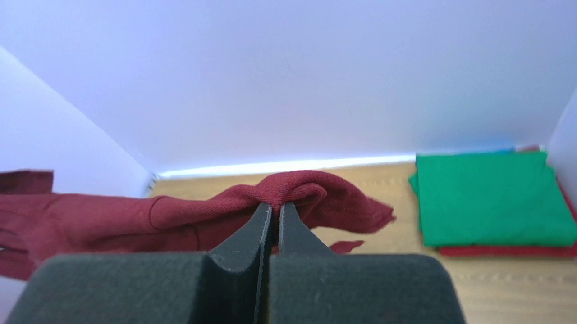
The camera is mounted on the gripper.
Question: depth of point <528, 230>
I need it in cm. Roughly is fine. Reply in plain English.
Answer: Along the camera's viewing axis, point <528, 230> is 51 cm out.

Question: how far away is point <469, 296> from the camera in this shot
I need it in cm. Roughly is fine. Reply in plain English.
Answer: Seen from the camera, point <469, 296> lies at a depth of 54 cm.

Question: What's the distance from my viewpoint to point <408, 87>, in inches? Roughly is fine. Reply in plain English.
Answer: The estimated depth of point <408, 87> from the camera is 24 in.

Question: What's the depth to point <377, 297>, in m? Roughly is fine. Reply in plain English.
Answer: In this image, the depth of point <377, 297> is roughly 0.03 m.

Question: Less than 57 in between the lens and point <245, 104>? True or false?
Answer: true

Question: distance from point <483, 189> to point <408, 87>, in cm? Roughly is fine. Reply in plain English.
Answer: The distance from point <483, 189> to point <408, 87> is 26 cm.

